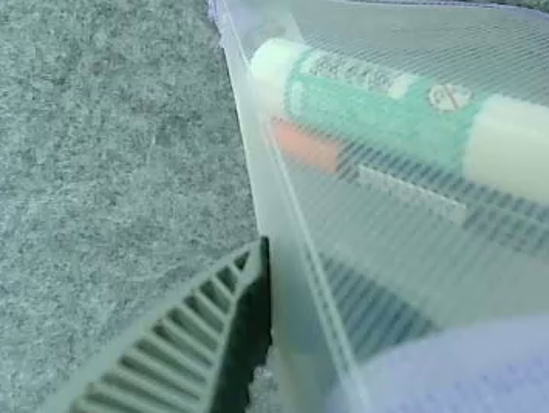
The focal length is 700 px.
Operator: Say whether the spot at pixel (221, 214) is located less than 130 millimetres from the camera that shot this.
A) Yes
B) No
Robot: B
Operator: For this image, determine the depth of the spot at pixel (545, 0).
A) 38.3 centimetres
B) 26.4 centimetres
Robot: B
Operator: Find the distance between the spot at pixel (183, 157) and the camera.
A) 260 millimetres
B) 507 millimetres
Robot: A
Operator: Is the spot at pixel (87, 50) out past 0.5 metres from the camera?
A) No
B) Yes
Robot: A
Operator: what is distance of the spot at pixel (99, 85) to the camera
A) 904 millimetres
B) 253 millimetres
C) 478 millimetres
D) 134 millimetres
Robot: B
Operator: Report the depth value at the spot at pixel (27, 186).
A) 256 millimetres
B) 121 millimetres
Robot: A
